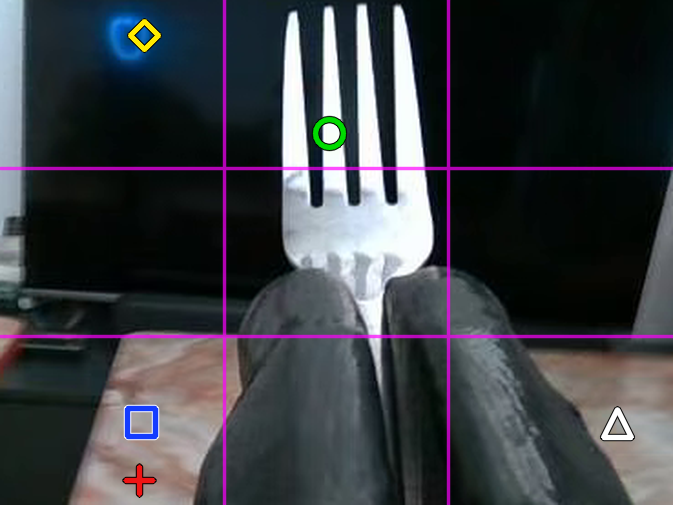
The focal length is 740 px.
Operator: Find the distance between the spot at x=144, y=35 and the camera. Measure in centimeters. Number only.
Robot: 107.3
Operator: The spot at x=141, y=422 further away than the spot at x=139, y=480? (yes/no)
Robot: Yes
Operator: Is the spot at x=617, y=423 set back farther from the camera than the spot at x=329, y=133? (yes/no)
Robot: Yes
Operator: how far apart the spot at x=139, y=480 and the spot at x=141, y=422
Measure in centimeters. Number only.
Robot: 8.6
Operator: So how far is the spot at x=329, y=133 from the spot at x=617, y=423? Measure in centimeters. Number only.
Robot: 60.4
